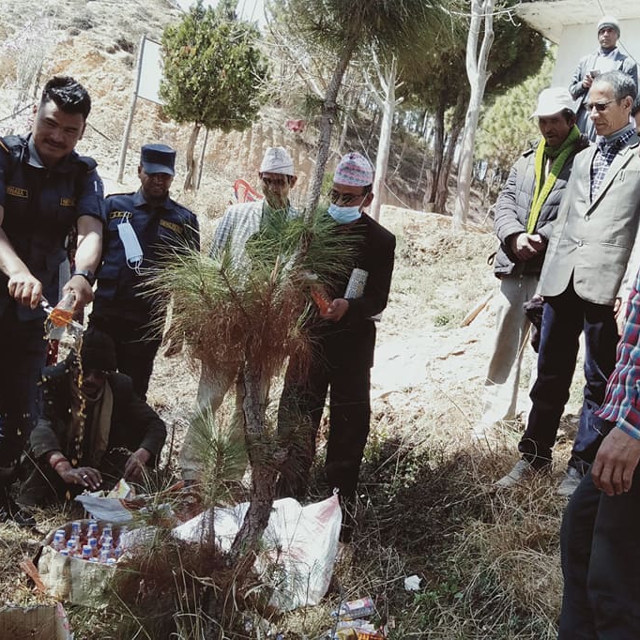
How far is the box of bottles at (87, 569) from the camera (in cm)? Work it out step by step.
Opposite edges: (36, 558), (125, 558)
Actual span ~ 28.9 cm
Span in pixels = 125 - 36 = 89 px
Focal length ~ 860 px
Depth = focal length * actual span / span in pixels = 860 * 28.9 / 89 = 279.3 cm
